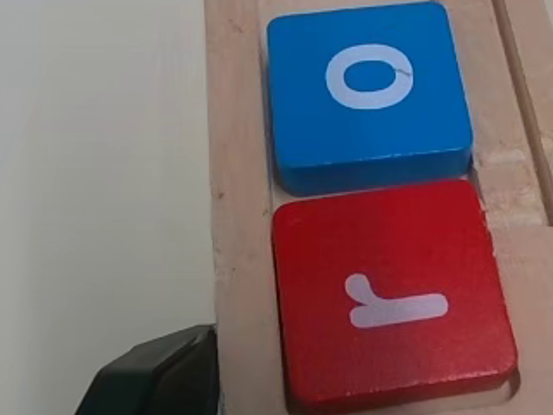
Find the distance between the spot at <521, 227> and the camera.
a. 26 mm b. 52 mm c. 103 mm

c

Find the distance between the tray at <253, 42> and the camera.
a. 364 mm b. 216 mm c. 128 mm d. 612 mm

c

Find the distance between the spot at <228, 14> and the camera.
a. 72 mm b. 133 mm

b

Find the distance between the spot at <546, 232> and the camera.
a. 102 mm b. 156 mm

a

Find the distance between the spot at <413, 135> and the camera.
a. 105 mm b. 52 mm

a

